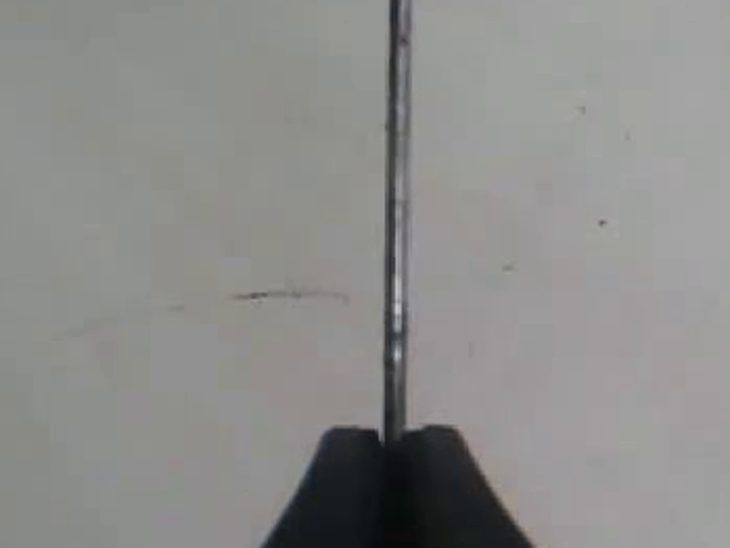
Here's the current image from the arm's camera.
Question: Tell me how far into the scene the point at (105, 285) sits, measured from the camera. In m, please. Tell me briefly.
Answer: Looks like 0.486 m.

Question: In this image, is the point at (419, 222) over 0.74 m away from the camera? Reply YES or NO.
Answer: NO

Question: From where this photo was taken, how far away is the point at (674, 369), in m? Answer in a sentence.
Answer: Its depth is about 0.294 m.

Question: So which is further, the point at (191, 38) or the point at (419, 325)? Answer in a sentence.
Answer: The point at (191, 38), it's more distant.

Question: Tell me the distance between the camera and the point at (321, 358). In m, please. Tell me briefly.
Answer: Maybe 0.382 m.

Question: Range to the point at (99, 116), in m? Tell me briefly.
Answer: Roughly 0.545 m from the viewpoint.

